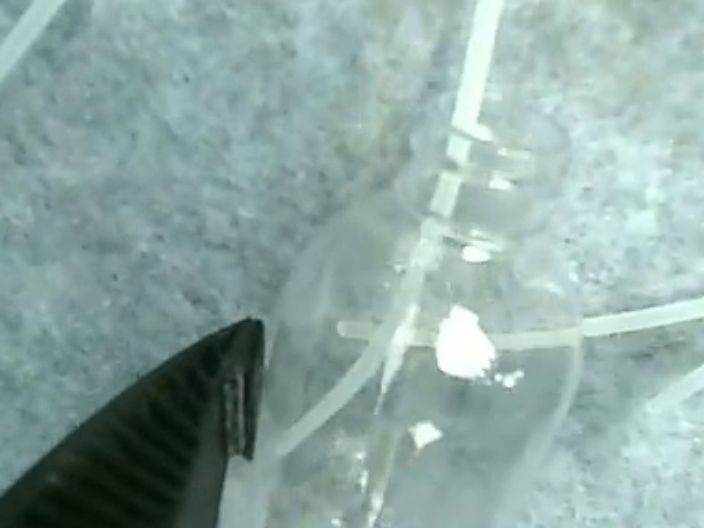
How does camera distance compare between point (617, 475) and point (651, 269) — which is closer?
point (651, 269)

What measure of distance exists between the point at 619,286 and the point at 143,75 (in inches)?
3.31

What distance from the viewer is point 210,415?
4.22 inches

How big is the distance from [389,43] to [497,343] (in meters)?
0.056

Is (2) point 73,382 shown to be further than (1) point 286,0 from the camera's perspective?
Yes

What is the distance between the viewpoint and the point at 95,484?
90 mm

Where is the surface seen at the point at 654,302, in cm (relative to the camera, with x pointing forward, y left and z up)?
(14.1, -5.0, -0.6)

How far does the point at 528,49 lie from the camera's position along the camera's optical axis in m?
0.120

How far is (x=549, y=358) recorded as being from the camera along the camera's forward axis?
5.81 inches

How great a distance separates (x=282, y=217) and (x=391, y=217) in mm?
18

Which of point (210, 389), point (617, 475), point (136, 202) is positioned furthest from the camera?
point (617, 475)

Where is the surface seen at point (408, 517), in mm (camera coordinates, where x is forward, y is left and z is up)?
(156, -10, -46)

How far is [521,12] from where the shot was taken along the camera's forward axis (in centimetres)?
11.7

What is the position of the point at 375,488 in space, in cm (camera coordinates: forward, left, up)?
(14.9, -0.4, -3.9)

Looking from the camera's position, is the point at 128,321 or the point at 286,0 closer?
the point at 286,0

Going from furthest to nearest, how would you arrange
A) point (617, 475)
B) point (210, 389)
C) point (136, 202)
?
point (617, 475), point (136, 202), point (210, 389)

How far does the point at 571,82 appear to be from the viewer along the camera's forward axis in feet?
0.402

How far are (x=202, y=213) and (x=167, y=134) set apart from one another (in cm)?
1.5

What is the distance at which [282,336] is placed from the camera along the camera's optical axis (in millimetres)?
140

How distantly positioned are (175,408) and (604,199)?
0.240 ft

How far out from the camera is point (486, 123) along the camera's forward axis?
0.126 metres

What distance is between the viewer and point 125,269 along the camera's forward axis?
142 mm
